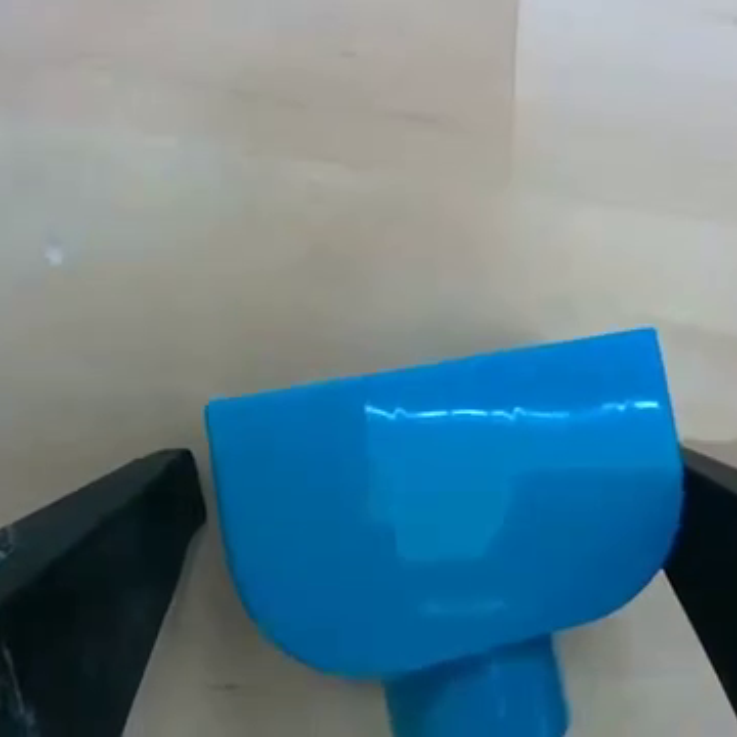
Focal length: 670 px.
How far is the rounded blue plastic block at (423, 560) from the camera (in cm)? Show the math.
Physical size ≈ 5.8 cm
Edges: (239, 592), (681, 517)
Size in the image = √((681 - 239)² + (592 - 517)²) = 448 px
Depth = focal length × physical size / size in the image = 670 × 5.8 / 448 = 8.7 cm
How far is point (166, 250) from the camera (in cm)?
11.2
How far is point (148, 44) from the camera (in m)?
0.11
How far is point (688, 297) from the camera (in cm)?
13.0
